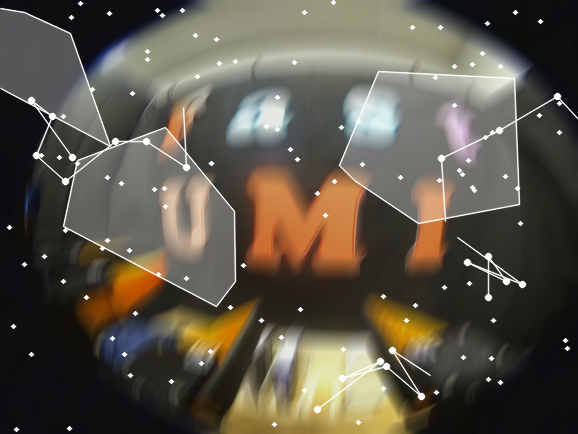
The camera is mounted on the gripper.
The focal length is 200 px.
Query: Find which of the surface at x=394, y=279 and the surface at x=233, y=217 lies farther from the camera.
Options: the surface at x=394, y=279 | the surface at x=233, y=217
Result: the surface at x=233, y=217
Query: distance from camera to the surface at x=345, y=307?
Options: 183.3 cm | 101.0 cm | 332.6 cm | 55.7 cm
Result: 55.7 cm
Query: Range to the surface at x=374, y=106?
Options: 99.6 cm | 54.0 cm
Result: 54.0 cm
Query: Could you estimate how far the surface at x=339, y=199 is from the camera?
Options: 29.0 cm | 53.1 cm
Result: 53.1 cm
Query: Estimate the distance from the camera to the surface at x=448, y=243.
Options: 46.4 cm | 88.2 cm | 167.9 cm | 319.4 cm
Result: 46.4 cm
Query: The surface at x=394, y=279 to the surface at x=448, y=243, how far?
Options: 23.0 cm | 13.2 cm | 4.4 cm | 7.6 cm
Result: 23.0 cm
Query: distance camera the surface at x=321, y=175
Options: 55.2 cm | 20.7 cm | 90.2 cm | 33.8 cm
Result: 55.2 cm
